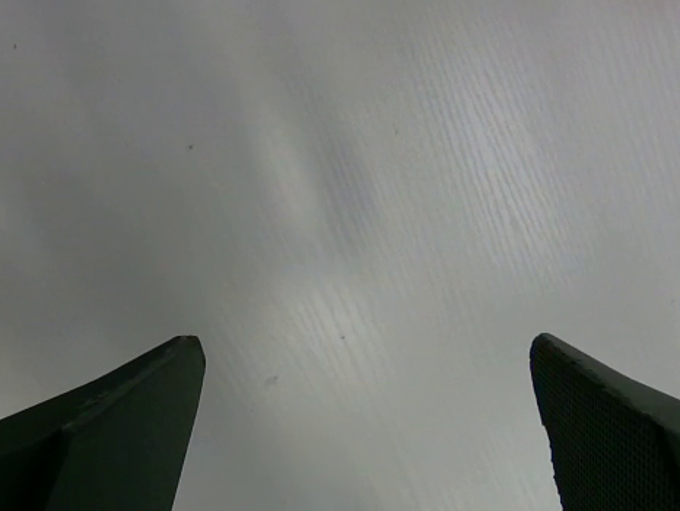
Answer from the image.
Measured from the camera, the farther of the surface at column 496, row 400 and the surface at column 428, row 56 is the surface at column 496, row 400.
The distance separating the surface at column 339, row 305 and the surface at column 336, row 443 is roughly 0.068 meters.
The z-distance from the camera to the surface at column 619, row 171 is 0.271 meters.
In terms of distance to the camera, between the surface at column 134, row 111 and the surface at column 336, row 443 the larger belongs to the surface at column 336, row 443.
